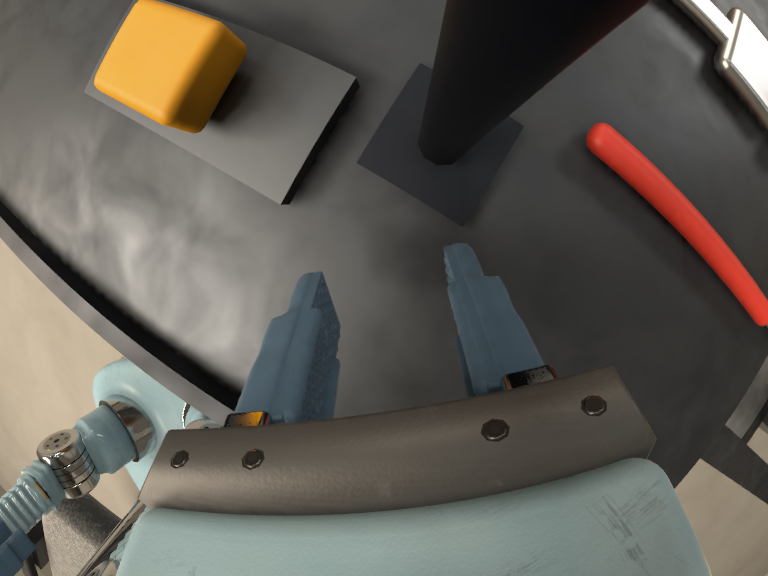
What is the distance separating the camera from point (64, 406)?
1.318 meters

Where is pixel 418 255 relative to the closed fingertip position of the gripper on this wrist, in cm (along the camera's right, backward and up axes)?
(1.5, -3.5, 1.6)

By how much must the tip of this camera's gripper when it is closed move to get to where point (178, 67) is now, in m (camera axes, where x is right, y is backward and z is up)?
(-0.085, 0.033, 0.089)

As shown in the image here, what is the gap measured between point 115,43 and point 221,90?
0.060 meters

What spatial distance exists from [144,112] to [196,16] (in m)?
0.046

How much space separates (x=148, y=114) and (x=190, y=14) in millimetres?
47

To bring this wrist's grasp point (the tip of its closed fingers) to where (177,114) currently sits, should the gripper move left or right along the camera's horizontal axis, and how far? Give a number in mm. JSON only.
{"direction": "left", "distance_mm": 87}

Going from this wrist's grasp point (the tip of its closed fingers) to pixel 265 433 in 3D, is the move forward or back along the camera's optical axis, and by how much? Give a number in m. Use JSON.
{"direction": "back", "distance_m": 0.086}

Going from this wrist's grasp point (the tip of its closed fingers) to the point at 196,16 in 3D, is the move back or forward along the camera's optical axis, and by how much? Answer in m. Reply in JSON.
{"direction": "back", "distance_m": 0.037}

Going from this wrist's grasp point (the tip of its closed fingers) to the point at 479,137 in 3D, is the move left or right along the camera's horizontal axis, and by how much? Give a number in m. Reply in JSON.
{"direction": "right", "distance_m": 0.026}

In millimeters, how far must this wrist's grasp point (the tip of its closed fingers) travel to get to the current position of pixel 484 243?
62

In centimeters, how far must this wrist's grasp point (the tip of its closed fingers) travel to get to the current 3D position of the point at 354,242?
4.6

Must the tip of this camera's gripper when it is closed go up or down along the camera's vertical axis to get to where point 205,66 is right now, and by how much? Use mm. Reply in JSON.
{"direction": "up", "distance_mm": 91}

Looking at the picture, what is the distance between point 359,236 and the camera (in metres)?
0.189

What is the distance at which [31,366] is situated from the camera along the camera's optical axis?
1.291 m

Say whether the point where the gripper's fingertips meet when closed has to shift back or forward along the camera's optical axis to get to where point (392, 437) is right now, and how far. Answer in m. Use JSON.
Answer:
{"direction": "back", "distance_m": 0.092}

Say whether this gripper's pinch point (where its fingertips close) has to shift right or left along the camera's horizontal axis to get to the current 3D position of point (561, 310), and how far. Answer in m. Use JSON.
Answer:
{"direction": "right", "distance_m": 0.094}

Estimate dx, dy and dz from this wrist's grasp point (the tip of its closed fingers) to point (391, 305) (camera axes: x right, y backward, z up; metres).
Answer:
(0.002, -0.042, -0.009)

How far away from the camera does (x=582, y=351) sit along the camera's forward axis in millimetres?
195

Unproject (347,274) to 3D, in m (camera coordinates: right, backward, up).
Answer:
(-0.019, -0.193, 0.007)
